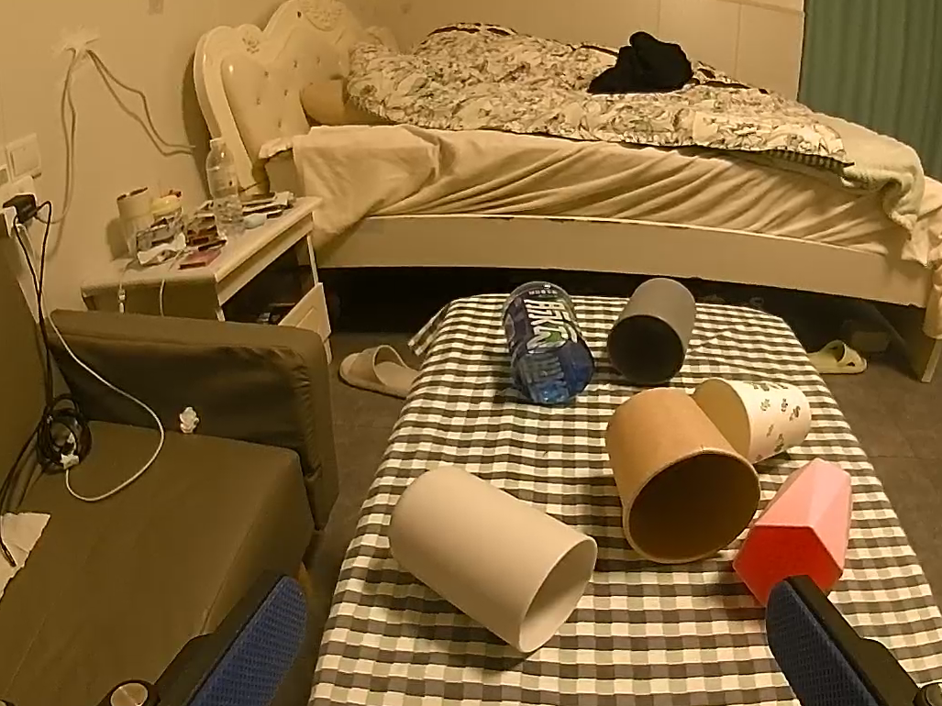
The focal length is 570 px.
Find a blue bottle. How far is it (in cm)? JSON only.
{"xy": [552, 363], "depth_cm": 45.8}
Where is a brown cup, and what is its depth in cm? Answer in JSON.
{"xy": [690, 491], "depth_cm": 36.6}
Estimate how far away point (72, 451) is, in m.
0.68
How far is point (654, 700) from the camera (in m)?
0.27
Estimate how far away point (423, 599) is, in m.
0.32
